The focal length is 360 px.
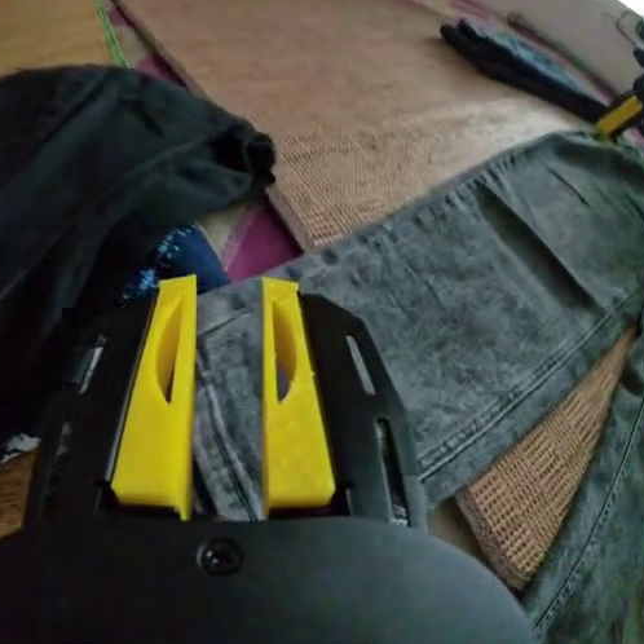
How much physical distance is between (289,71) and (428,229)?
0.325 metres

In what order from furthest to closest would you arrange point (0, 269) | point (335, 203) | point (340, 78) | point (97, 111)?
point (340, 78), point (335, 203), point (97, 111), point (0, 269)

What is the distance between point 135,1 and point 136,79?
673 millimetres

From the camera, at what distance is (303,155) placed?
35.6cm

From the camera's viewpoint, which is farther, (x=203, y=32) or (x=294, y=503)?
(x=203, y=32)

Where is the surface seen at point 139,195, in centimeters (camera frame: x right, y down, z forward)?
(-10.9, -7.5, 19.2)

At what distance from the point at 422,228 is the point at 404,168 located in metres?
0.089

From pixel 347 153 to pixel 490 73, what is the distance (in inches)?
20.78

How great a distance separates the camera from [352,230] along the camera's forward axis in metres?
0.320

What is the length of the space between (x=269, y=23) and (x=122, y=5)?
36.8 centimetres

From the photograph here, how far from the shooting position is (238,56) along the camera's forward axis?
1.493 ft

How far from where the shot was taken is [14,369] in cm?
14.4

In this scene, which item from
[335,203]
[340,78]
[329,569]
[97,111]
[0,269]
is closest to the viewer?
[329,569]

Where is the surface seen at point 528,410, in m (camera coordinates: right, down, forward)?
(0.171, 0.074, 0.278)

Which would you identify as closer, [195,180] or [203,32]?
[195,180]

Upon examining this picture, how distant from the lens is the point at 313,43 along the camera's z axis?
53.1 cm

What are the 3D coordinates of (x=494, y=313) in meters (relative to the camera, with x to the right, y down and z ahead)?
(0.157, -0.004, 0.319)

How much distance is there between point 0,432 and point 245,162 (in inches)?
10.17

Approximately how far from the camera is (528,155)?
1.582ft

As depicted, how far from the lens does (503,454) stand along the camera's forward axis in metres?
0.261

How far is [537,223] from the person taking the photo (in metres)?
0.403

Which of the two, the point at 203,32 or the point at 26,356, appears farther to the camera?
the point at 203,32

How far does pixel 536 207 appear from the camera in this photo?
41.9 cm
